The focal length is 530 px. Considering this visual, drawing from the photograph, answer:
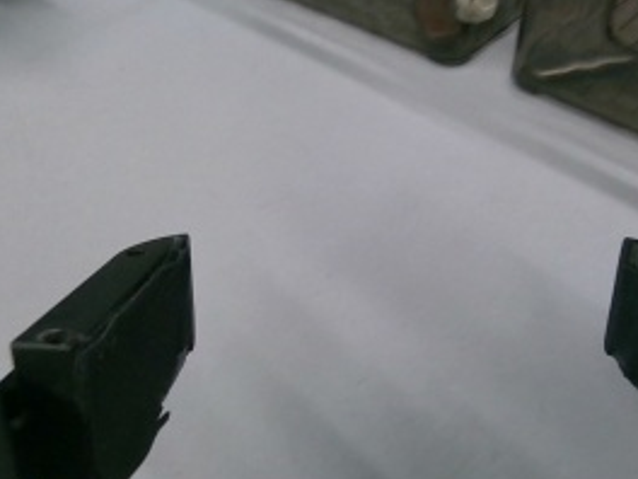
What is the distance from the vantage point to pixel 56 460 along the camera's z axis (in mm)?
65

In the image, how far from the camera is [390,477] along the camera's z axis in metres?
0.12

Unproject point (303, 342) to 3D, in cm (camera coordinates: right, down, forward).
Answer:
(-0.4, 2.9, 15.0)

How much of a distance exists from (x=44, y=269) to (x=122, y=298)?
0.13 meters

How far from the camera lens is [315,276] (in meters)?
0.16

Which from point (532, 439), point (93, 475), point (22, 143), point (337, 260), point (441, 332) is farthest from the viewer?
point (22, 143)

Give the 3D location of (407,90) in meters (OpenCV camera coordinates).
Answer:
(0.037, -0.062, 0.214)

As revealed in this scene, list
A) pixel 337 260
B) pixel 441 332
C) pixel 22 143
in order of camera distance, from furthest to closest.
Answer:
pixel 22 143 → pixel 337 260 → pixel 441 332

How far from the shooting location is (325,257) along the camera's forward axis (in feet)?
0.55

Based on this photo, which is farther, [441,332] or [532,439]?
[441,332]

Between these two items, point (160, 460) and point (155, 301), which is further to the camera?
point (160, 460)

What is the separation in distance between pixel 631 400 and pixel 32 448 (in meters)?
0.13

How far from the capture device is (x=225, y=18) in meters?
0.27

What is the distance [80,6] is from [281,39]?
13.6 cm

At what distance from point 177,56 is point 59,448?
0.23 m

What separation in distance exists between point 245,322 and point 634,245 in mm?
105

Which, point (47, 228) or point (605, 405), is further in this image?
point (47, 228)

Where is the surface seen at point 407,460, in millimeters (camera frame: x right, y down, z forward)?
(21, 53, 126)

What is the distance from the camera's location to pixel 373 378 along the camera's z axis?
140 mm

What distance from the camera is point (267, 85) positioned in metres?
0.23

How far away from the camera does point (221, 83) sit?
0.774ft

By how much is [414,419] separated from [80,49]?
0.25 metres

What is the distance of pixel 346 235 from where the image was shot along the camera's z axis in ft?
0.56
